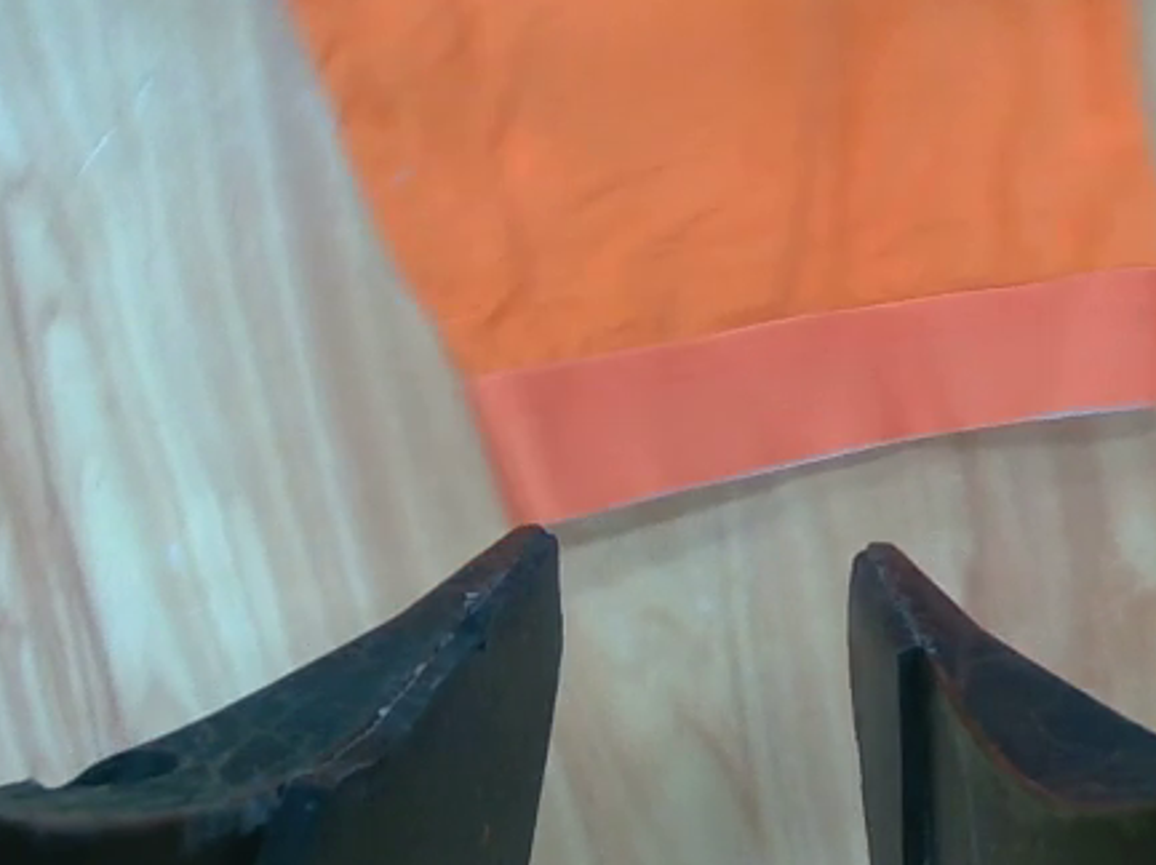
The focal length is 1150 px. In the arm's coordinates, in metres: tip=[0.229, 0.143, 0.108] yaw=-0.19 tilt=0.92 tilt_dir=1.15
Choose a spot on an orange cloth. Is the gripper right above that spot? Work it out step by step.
Orange cloth: pixel (714, 25)
Spot straight below the gripper: (598, 517)
Gap right in the picture: about 0.025 m
Gap up in the picture: about 0.104 m
Picture right, in the arm's axes = (cos(yaw), sin(yaw)) = (cos(-0.19), sin(-0.19)) = (0.982, -0.189)
Picture up, in the arm's axes = (-sin(yaw), cos(yaw)) = (0.189, 0.982)
Move = gap right * picture right + gap up * picture up = 0.025 * (0.982, -0.189) + 0.104 * (0.189, 0.982) = (0.044, 0.097) m
Goal = tip + move = (0.229, 0.143) + (0.044, 0.097) = (0.273, 0.240) m
Distance to move = sqrt(0.044^2 + 0.097^2) = 0.107 m
Lined up (within 0.02 m)? 0.107 >= 0.02, so no
